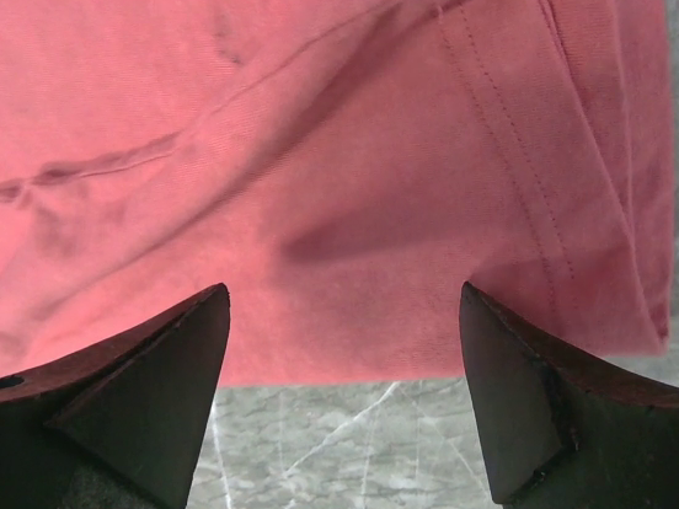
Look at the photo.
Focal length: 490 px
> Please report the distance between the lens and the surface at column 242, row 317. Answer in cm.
Approx. 19.1 centimeters
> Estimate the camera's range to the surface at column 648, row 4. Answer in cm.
Approx. 10.6 centimeters
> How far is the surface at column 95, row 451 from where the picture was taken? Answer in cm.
Approx. 7.8 centimeters
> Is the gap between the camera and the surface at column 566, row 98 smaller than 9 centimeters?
No
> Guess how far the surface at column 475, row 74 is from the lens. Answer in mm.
Approx. 127 millimeters
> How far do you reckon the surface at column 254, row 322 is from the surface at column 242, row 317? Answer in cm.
Approx. 0.5 centimeters
